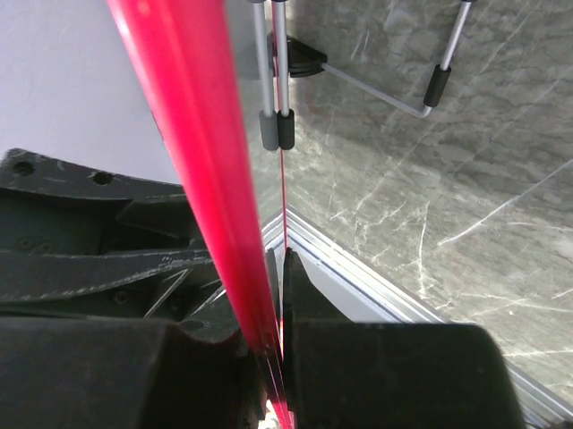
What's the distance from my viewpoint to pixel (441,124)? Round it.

25 cm

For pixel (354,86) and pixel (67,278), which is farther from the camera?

pixel (354,86)

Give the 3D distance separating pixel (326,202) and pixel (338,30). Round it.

21 cm

